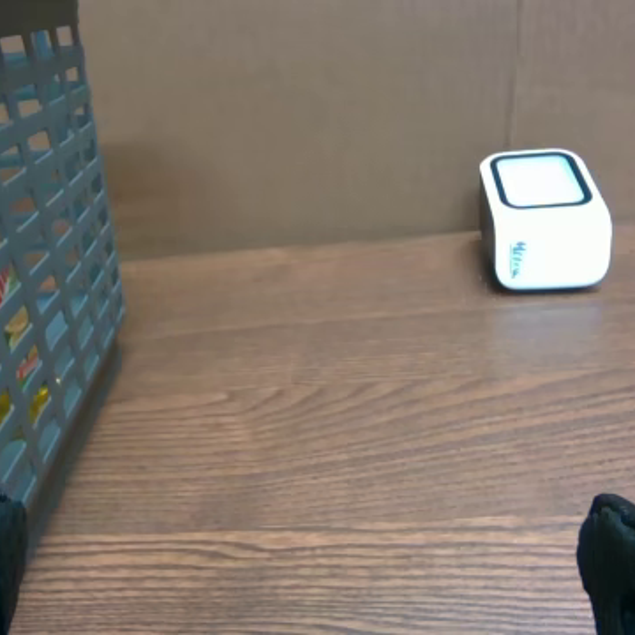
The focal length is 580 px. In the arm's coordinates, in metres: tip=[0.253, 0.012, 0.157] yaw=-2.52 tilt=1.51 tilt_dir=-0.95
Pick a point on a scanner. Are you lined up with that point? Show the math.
Scanner: at (544, 219)
Spot straight below the gripper: below the picture
Offset right in the picture ≈ 0.192 m
Offset up in the picture ≈ 0.369 m
Picture right, in the arm's axes = (cos(yaw), sin(yaw)) = (cos(-2.52), sin(-2.52)) = (-0.813, -0.582)
Picture up, in the arm's axes = (-sin(yaw), cos(yaw)) = (0.582, -0.813)
Move = offset right * picture right + offset up * picture up = 0.192 * (-0.813, -0.582) + 0.369 * (0.582, -0.813) = (0.059, -0.412) m
Goal = tip + move = (0.253, 0.012) + (0.059, -0.412) = (0.312, -0.400) m
Distance to move = sqrt(0.059^2 + (-0.412)^2) = 0.416 m
Lined up (within 0.02 m)? 0.416 >= 0.02, so no
